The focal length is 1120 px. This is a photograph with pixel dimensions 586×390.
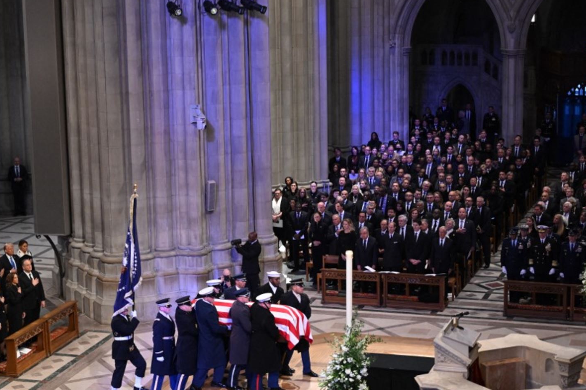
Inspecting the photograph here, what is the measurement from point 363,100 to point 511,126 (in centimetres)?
446

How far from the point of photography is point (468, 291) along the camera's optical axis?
2199cm

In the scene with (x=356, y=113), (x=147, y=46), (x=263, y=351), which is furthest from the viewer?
(x=356, y=113)

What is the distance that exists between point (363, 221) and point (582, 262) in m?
4.49

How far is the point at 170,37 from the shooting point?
785 inches

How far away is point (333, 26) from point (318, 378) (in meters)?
18.8

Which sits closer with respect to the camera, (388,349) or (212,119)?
(388,349)

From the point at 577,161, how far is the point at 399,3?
8001 millimetres

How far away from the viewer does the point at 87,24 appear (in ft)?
66.1

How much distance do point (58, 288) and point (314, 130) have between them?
8.52 meters

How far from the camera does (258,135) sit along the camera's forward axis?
21.1 metres

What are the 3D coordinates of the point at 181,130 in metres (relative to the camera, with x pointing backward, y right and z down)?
(-20.24, -2.01, -1.16)

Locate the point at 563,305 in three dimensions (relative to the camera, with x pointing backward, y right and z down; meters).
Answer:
(-19.63, 4.72, 1.93)

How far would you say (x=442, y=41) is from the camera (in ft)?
126

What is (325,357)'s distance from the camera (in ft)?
57.9

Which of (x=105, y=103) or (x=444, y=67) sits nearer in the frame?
(x=105, y=103)

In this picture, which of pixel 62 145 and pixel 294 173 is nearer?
pixel 62 145

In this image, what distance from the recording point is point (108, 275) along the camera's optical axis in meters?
20.2

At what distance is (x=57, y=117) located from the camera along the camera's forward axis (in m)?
20.9

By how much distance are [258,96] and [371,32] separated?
44.6 ft

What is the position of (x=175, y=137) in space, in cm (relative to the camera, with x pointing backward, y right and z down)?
(-2025, -212, -104)

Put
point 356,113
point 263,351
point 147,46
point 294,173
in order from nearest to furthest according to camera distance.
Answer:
1. point 263,351
2. point 147,46
3. point 294,173
4. point 356,113

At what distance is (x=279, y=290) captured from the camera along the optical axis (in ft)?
57.1
